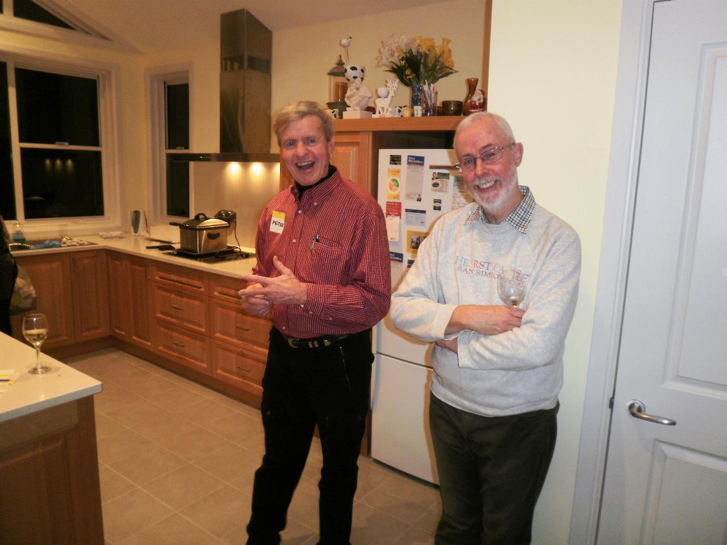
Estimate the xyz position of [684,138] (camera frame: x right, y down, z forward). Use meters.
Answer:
(0.85, -0.36, 1.37)

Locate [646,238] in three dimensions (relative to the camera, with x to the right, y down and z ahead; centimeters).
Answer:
(80, -9, 145)

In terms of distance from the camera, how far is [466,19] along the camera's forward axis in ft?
9.68

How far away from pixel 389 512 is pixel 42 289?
3.11 meters

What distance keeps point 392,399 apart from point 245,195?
87.7 inches

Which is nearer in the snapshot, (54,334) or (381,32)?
(381,32)

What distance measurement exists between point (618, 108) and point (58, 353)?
14.0 feet

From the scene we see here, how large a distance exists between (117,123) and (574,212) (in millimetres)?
4494

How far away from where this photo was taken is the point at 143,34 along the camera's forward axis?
448 cm

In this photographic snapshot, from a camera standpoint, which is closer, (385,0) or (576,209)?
(576,209)

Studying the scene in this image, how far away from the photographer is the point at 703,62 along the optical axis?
1330mm

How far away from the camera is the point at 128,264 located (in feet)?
13.6

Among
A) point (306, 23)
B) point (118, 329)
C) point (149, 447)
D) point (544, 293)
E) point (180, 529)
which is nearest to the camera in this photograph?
point (544, 293)

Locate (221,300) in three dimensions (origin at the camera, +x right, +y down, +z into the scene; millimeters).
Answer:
(-957, 189, 3484)

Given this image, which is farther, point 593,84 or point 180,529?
point 180,529

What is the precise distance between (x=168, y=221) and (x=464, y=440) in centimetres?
430

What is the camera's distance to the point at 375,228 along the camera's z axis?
1.77 m

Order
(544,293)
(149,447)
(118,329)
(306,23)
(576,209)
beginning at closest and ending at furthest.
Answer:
1. (544,293)
2. (576,209)
3. (149,447)
4. (306,23)
5. (118,329)

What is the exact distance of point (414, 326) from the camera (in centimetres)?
144

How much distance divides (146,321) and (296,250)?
9.05 ft

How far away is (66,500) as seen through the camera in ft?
5.42

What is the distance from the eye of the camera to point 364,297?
1718mm

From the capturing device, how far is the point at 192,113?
4500mm
